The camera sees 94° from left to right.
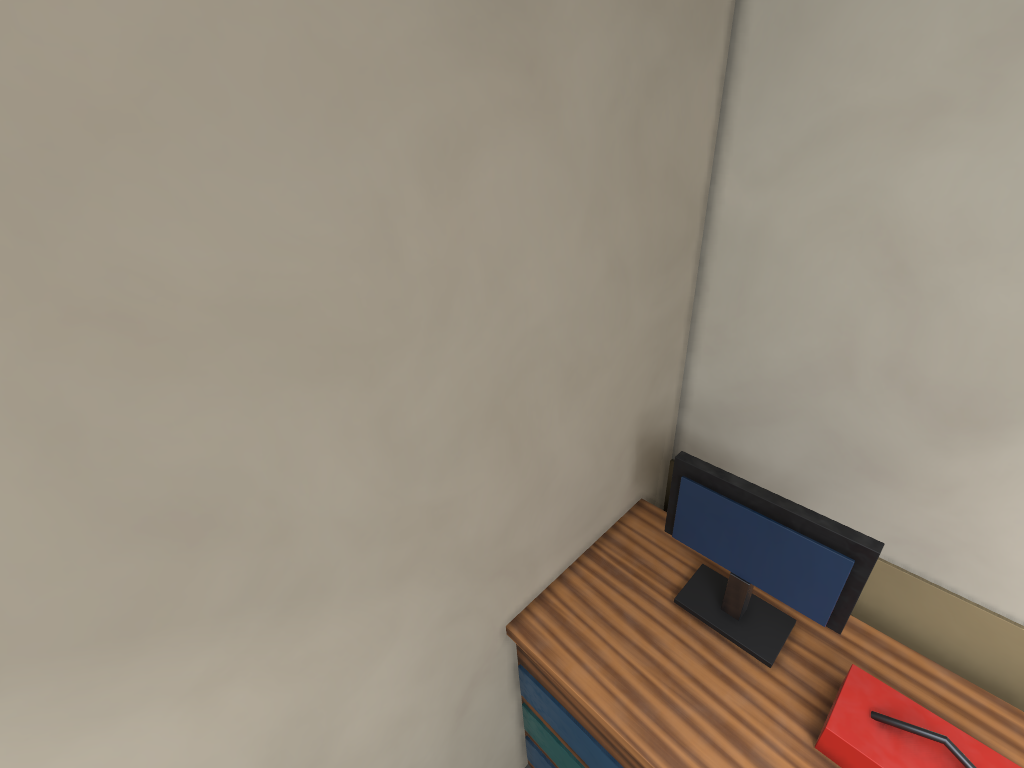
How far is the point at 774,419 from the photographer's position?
55.69 inches

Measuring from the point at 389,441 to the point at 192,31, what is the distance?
569 mm

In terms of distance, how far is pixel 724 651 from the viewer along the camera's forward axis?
121.3 centimetres

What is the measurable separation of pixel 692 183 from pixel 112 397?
4.096ft

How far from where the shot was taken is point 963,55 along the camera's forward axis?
0.872 metres

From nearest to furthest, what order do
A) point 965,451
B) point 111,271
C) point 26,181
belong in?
point 26,181 → point 111,271 → point 965,451

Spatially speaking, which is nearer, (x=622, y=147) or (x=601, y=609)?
(x=622, y=147)

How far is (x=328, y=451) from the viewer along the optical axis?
0.734m

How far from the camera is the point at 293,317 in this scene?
62.9cm

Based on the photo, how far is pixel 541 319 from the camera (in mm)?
981

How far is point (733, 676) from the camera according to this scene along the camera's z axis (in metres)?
1.160

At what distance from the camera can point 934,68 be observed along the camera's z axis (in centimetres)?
90.5

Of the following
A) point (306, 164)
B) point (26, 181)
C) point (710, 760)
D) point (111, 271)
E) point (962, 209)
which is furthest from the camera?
point (710, 760)

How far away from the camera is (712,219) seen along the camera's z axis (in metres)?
1.314

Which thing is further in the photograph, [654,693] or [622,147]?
[654,693]

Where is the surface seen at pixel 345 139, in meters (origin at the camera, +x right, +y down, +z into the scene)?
(-0.209, -0.306, 0.600)

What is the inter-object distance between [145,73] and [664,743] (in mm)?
1413

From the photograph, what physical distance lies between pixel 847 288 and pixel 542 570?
41.79 inches

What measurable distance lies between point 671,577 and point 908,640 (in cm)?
69.1

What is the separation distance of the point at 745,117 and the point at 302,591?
54.91 inches

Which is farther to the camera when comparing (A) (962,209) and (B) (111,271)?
(A) (962,209)

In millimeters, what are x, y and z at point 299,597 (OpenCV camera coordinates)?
(-350, 351, 788)

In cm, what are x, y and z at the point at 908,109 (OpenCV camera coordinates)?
(78.8, -54.6, 95.2)
